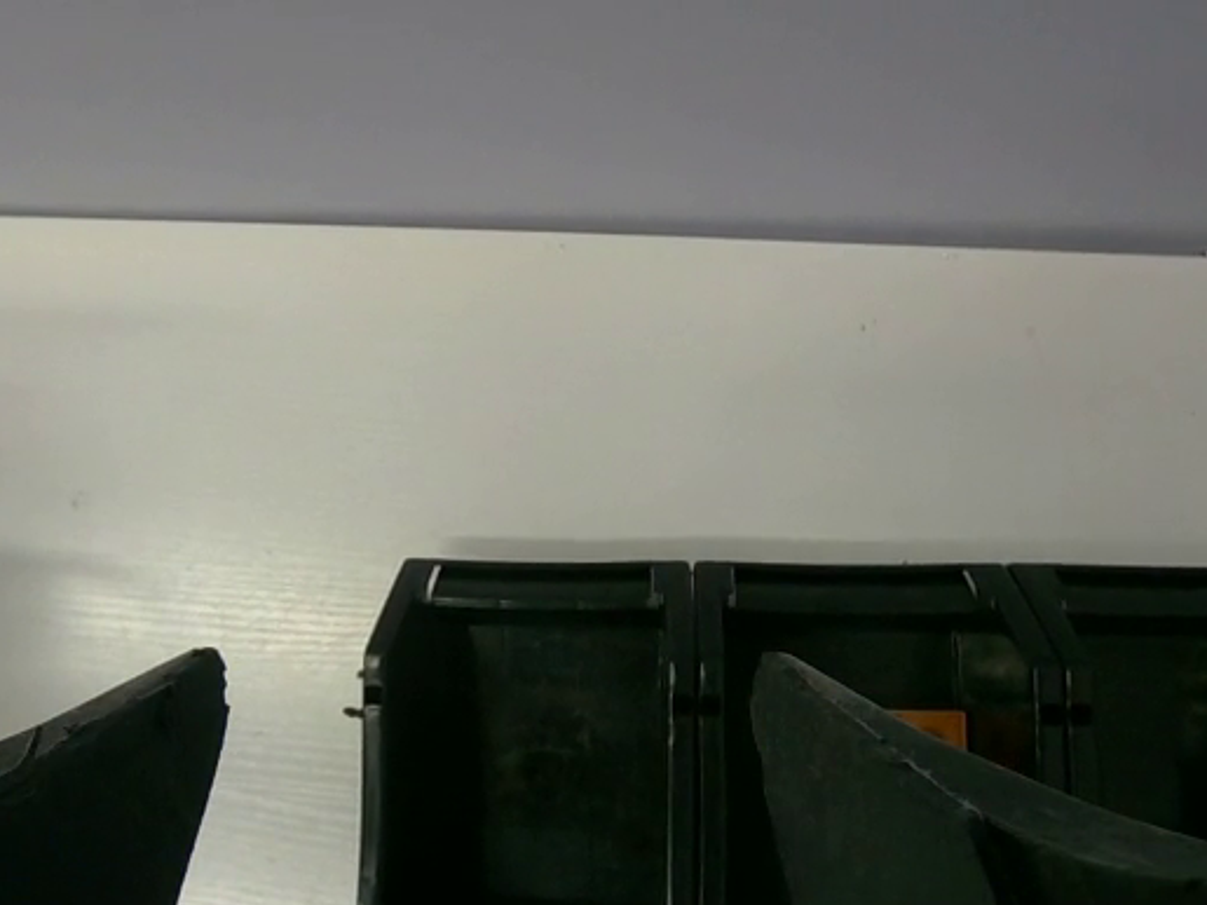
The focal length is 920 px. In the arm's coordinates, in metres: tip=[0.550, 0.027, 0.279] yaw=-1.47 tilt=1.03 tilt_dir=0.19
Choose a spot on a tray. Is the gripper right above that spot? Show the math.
Tray: pixel (521, 819)
Going straight down, the gripper lands at: (595, 686)
Gap right in the picture ≈ -0.033 m
Gap up in the picture ≈ -0.058 m
Picture right, in the arm's axes = (cos(yaw), sin(yaw)) = (cos(-1.47), sin(-1.47)) = (0.101, -0.995)
Picture up, in the arm's axes = (-sin(yaw), cos(yaw)) = (0.995, 0.101)
Move = gap right × picture right + gap up × picture up = -0.033 × (0.101, -0.995) + (-0.058) × (0.995, 0.101) = (-0.061, 0.027) m
Goal = tip + move = (0.550, 0.027) + (-0.061, 0.027) = (0.489, 0.054) m
Length of the move = √((-0.061)² + 0.027²) = 0.067 m
Lined up (within 0.02 m)? 0.067 ≥ 0.02, so no
